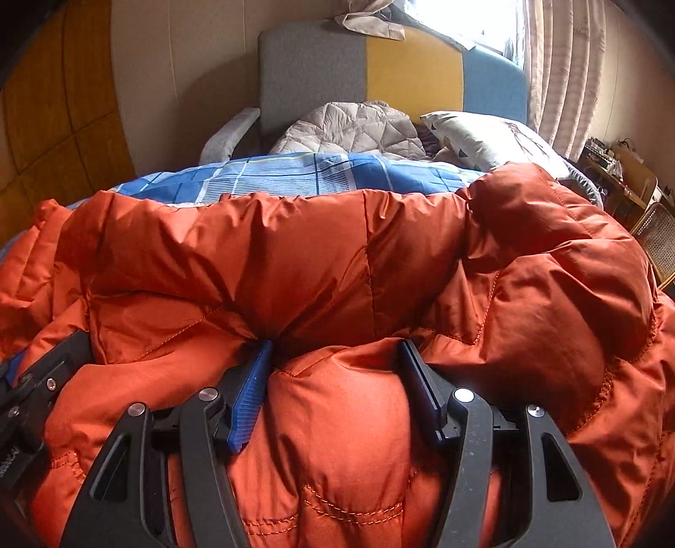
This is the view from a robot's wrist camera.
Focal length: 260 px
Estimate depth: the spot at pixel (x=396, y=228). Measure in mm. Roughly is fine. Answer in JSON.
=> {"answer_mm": 103}
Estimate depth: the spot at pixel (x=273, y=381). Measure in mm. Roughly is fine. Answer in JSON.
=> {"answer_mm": 94}
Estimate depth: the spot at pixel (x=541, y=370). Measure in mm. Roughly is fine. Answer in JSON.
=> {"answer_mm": 61}
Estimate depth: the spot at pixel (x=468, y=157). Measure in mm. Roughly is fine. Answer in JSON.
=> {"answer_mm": 532}
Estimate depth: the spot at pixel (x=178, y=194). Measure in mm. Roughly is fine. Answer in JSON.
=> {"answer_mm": 255}
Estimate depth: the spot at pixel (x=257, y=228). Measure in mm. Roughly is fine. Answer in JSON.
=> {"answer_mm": 102}
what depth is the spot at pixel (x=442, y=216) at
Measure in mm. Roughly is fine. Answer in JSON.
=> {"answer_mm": 106}
